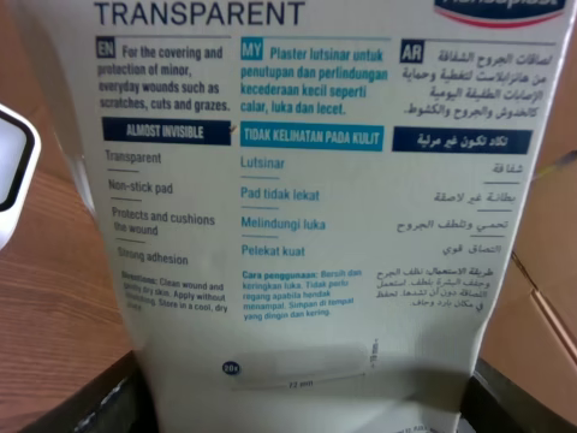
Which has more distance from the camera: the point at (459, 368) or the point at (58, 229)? point at (58, 229)
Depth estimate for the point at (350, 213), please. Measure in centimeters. 6.0
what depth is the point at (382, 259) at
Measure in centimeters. 6.3
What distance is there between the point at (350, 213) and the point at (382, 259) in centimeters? 1.0
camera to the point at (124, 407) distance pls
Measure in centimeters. 7.0
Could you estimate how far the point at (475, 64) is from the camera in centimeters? 5.3
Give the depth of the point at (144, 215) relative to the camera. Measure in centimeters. 6.1
